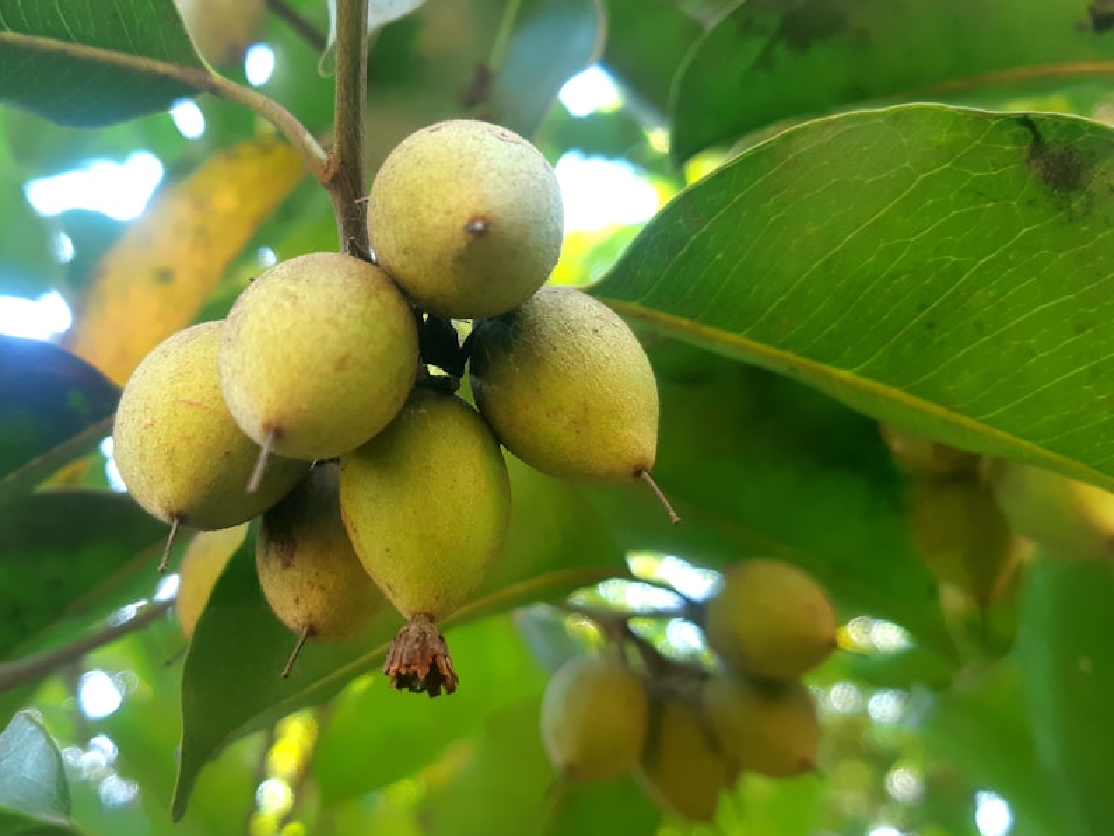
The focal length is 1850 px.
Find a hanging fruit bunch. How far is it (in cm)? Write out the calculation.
Position in the image: (391, 398)
Opposite edges: (164, 566), (563, 234)
Size in pixels = sqrt((563 - 164)^2 + (566 - 234)^2) = 519 px
Real size: about 5.6 cm
Depth = focal length * real size / size in pixels = 1850 * 5.6 / 519 = 20.0 cm
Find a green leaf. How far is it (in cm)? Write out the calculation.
Position in the image: (323, 671)
Opposite edges: (185, 705), (601, 524)
Size in pixels = sqrt((601 - 185)^2 + (705 - 524)^2) = 454 px
Real size: about 6.1 cm
Depth = focal length * real size / size in pixels = 1850 * 6.1 / 454 = 24.9 cm
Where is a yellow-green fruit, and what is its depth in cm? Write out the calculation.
Position in the image: (428, 503)
Opposite edges: (420, 612), (434, 391)
Size in pixels = sqrt((434 - 420)^2 + (612 - 391)^2) = 221 px
Real size: about 2.4 cm
Depth = focal length * real size / size in pixels = 1850 * 2.4 / 221 = 20.1 cm
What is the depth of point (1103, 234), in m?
0.21
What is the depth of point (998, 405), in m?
0.22
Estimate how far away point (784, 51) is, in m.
0.27
